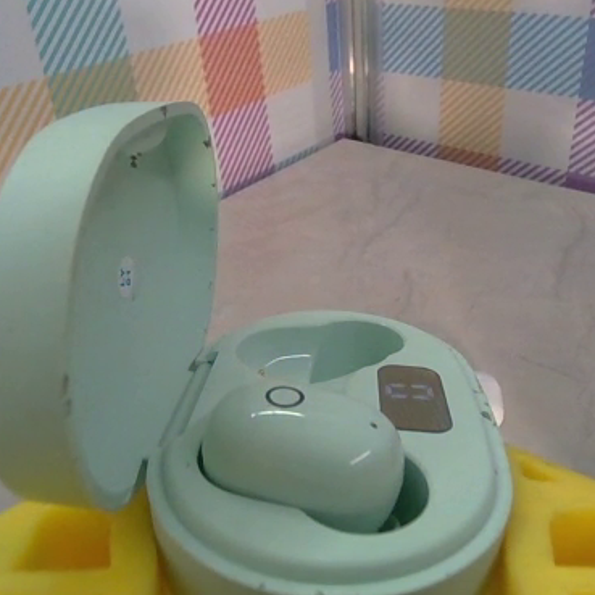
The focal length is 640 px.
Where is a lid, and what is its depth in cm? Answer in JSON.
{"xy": [95, 271], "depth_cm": 6.8}
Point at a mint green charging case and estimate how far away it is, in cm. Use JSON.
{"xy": [99, 384], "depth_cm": 6.5}
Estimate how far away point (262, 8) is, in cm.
72.0
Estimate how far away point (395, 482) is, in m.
0.063
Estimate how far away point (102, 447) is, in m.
0.062
